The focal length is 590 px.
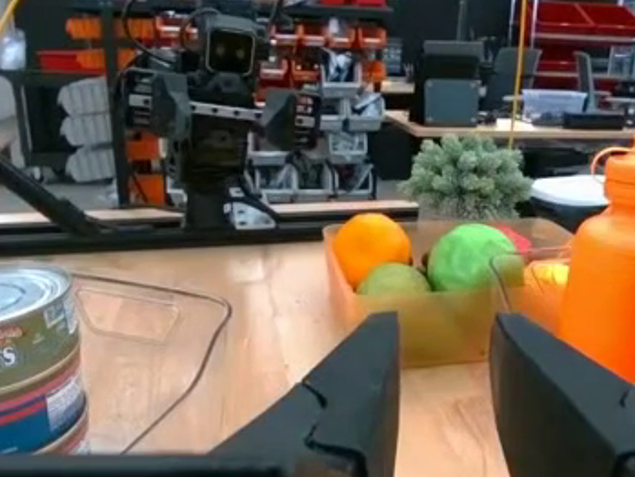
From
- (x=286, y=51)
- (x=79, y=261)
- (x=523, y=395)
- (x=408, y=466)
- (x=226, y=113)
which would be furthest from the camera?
(x=286, y=51)

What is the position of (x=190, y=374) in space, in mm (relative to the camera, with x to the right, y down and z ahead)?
(-95, 103, 462)

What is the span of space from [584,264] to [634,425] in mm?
326

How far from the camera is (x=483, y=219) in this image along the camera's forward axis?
25.59 inches

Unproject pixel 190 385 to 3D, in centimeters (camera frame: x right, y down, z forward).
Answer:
(-9.2, 10.8, 44.8)

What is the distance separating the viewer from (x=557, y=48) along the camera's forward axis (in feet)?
14.292

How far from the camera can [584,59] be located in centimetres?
393.0

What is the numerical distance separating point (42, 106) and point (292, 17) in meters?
2.166

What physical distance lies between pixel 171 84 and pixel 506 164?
1.205ft

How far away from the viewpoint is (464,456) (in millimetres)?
358

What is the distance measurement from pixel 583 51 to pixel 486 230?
179.89 inches

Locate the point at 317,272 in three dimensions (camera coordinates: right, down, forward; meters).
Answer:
(0.002, 0.038, 0.666)

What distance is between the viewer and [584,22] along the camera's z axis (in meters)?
4.364

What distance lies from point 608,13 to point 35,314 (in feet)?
16.779

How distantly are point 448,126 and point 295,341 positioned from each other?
77.97 inches

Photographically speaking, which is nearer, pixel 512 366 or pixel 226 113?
pixel 512 366

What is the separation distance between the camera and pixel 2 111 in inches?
174.83

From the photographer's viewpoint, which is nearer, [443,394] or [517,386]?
[517,386]

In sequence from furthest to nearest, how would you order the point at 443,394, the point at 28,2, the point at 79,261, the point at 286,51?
the point at 28,2, the point at 286,51, the point at 79,261, the point at 443,394

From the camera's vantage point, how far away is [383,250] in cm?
50.9

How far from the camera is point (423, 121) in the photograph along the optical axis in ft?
7.673

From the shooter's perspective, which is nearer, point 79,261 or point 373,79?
point 79,261

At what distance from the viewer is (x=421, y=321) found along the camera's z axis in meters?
0.442
